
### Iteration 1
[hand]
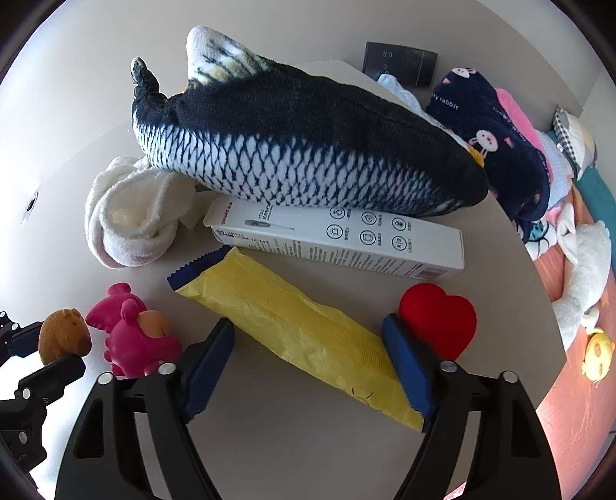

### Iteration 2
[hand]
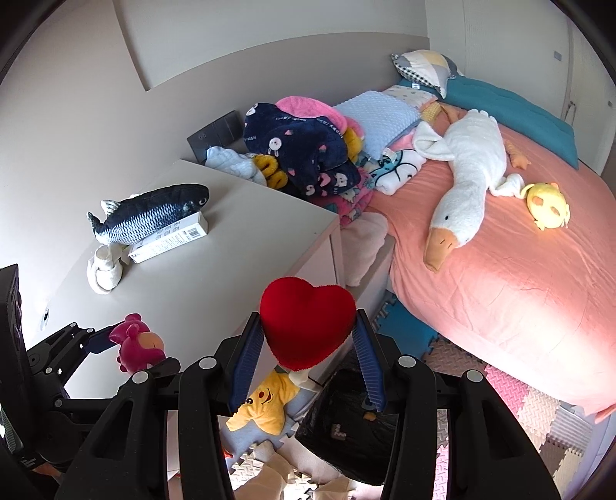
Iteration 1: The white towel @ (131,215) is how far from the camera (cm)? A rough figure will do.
7 centimetres

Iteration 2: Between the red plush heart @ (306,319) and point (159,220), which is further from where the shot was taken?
point (159,220)

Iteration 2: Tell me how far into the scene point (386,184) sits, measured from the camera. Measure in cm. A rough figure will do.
65 centimetres

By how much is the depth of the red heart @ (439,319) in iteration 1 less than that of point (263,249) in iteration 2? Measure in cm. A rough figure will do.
19 centimetres

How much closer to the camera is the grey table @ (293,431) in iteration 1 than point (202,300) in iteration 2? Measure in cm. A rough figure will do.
16 centimetres

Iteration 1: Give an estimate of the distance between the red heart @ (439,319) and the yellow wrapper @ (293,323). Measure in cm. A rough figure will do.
7 centimetres

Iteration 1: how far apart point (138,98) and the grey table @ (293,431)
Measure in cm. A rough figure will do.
22 centimetres

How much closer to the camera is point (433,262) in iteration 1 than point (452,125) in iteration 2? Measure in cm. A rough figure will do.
59 centimetres

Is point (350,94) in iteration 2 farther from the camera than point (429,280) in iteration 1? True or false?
true

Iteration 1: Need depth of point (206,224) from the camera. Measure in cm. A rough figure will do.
12 centimetres

